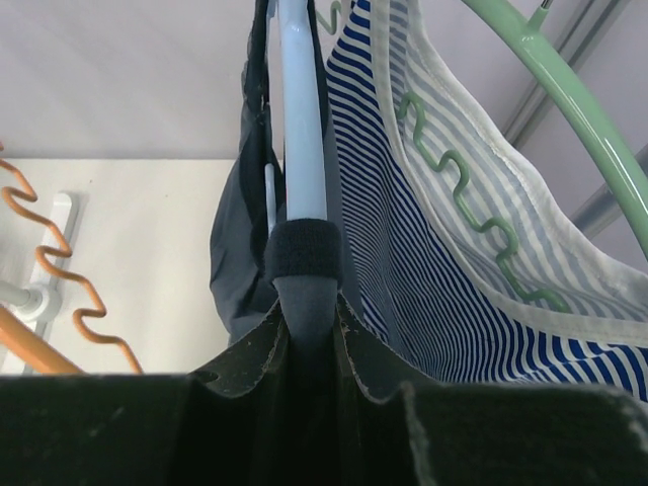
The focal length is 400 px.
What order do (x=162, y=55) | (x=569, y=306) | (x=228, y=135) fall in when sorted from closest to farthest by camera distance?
(x=569, y=306) → (x=162, y=55) → (x=228, y=135)

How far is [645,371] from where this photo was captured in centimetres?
15.2

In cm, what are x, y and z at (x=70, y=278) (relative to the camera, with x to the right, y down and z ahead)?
(-39.3, 5.0, 60.8)

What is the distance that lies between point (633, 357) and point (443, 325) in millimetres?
147

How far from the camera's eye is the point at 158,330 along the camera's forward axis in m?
0.58

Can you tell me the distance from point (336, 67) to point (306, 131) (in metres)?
0.15

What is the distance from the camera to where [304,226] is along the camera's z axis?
10.9 centimetres

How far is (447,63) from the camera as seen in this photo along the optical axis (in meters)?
0.52

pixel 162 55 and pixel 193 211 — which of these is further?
pixel 193 211

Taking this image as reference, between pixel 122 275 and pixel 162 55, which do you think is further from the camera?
pixel 122 275

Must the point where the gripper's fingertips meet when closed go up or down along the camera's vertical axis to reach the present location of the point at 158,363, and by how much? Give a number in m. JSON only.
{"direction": "down", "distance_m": 0.146}

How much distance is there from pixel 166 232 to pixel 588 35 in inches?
24.72

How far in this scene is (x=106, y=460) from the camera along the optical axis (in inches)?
1.17

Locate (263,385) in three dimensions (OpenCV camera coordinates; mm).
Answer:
(-10, 24, 69)

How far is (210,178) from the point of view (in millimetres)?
682

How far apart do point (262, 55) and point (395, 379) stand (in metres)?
0.16

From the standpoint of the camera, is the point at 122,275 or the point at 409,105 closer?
the point at 409,105

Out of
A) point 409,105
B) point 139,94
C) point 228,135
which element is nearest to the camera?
point 409,105

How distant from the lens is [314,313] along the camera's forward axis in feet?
0.34

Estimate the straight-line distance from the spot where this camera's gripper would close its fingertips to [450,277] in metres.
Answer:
0.15

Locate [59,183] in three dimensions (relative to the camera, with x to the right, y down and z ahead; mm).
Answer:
(-458, -108, 679)

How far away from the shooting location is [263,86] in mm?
186

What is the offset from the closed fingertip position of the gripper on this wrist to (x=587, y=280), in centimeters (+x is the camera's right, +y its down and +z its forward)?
(12.3, -0.5, 2.8)

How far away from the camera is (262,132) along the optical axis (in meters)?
0.20

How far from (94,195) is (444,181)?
24.79 inches

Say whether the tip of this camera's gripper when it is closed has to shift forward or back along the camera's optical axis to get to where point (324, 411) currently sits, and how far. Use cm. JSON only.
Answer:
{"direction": "back", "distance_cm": 4.7}

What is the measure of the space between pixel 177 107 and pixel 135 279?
0.891 ft
